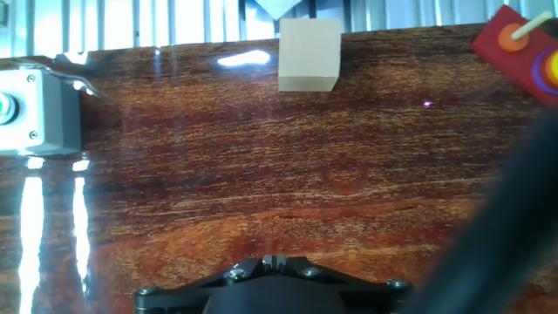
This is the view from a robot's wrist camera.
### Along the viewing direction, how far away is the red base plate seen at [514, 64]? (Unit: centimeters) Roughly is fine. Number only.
43

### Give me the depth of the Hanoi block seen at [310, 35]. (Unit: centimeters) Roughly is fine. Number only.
38

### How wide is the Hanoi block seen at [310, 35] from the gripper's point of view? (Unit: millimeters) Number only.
58

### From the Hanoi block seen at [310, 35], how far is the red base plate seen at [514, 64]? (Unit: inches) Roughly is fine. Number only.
9

